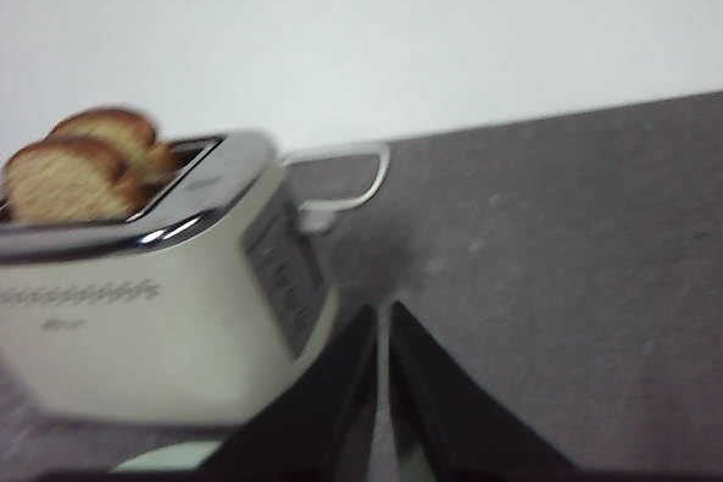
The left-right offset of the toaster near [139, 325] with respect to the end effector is one hundred forty-eight millimetres left.
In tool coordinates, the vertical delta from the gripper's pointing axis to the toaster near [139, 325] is one hundred twenty-nine millimetres down.
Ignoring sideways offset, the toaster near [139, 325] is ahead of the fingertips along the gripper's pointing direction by one hundred eighty-one millimetres.
